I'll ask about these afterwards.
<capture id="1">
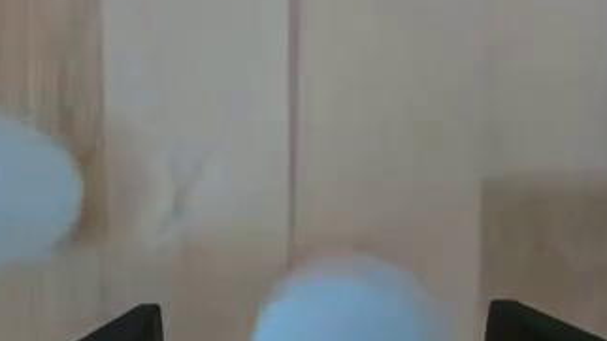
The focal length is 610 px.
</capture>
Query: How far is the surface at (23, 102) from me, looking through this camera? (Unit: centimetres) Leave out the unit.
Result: 14.3
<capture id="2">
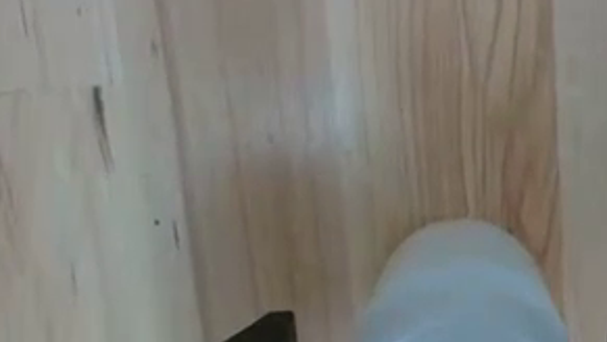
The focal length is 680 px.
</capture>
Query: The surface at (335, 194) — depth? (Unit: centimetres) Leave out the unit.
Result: 13.8
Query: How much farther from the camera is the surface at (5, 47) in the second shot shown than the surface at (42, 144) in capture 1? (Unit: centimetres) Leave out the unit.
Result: 2.9
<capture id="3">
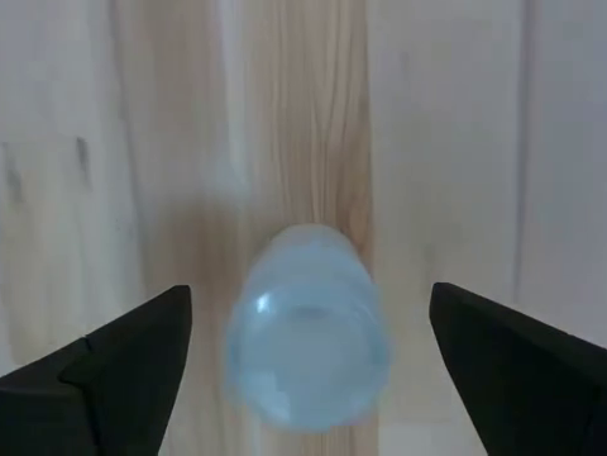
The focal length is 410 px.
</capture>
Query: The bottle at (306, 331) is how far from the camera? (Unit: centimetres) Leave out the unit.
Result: 7.3
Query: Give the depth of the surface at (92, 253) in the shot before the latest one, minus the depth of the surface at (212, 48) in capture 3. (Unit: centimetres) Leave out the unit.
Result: 2.7
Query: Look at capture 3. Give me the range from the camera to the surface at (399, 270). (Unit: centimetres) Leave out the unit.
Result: 13.3
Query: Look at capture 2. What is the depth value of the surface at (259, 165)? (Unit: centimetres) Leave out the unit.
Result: 14.1
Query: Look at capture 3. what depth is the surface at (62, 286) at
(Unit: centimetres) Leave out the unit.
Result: 13.8
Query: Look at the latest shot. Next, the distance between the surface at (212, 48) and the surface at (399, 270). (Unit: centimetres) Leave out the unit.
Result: 9.1
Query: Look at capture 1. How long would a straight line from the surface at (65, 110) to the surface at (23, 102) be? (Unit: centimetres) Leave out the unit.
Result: 1.0
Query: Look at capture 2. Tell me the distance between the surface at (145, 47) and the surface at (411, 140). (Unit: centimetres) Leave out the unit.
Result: 5.8
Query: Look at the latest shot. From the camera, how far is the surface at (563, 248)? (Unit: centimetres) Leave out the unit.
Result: 13.1
